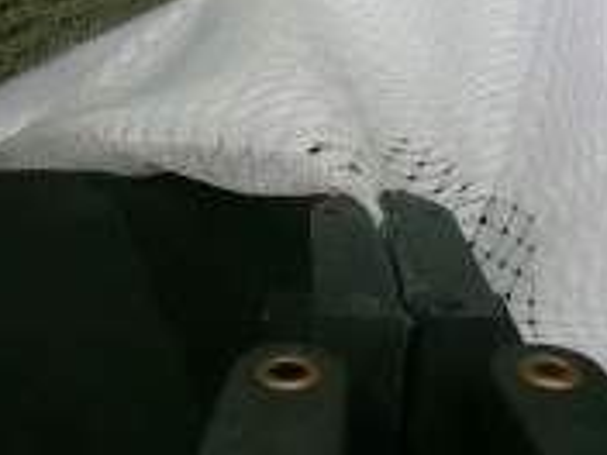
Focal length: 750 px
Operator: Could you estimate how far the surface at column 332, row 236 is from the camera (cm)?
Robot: 10.3 centimetres
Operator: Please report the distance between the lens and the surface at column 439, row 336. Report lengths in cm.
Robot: 8.1 centimetres
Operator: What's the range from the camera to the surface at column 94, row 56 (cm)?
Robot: 30.2 centimetres
